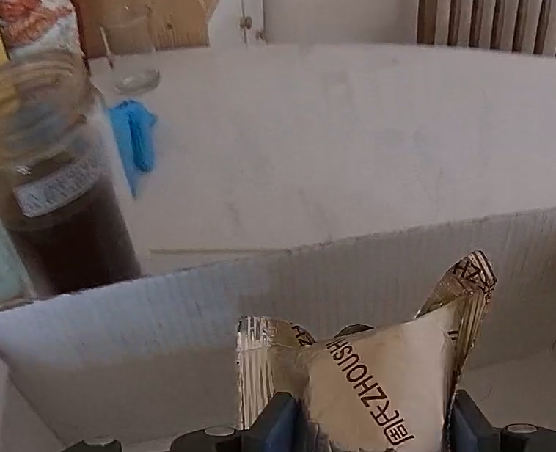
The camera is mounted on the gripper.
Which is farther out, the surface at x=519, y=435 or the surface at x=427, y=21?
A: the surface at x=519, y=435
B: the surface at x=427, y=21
B: the surface at x=427, y=21
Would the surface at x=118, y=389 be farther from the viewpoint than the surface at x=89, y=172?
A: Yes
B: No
A: Yes
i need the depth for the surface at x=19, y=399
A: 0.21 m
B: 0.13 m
A: 0.21 m
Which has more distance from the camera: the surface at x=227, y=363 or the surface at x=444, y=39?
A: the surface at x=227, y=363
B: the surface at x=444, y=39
B: the surface at x=444, y=39
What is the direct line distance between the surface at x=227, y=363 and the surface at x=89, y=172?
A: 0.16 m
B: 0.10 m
B: 0.10 m
